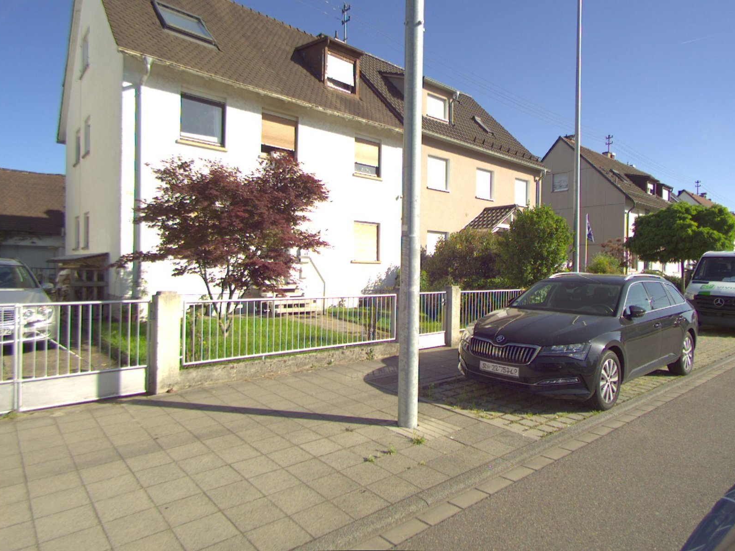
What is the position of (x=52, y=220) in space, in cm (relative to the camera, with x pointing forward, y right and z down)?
(2169, -1491, -250)

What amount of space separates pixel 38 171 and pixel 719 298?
28889mm

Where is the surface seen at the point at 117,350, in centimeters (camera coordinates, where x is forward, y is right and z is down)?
(743, -405, 117)

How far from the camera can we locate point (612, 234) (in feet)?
97.6

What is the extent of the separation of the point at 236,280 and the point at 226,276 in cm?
20

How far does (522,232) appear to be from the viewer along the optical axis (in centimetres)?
1146

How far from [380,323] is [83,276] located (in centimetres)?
721

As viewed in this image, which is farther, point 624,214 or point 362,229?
point 624,214

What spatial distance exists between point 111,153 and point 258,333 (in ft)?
20.8

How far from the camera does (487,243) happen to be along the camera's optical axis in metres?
14.8

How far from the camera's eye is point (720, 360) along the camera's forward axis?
7.85 metres

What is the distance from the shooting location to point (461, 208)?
58.8 ft

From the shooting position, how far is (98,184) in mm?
12363

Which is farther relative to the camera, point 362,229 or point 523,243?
point 362,229

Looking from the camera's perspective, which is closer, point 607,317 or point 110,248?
point 607,317

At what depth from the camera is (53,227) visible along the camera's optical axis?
70.4 feet

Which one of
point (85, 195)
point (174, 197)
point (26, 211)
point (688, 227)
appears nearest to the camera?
point (174, 197)

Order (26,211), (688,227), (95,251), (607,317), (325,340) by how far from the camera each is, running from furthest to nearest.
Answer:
(26,211) > (688,227) > (95,251) > (325,340) > (607,317)

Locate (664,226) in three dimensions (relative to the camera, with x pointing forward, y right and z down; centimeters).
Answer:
(2067, 1355, -216)

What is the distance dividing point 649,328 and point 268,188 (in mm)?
6829

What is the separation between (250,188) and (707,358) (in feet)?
29.3

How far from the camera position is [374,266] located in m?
15.4

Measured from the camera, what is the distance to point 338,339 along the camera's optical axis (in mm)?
7244
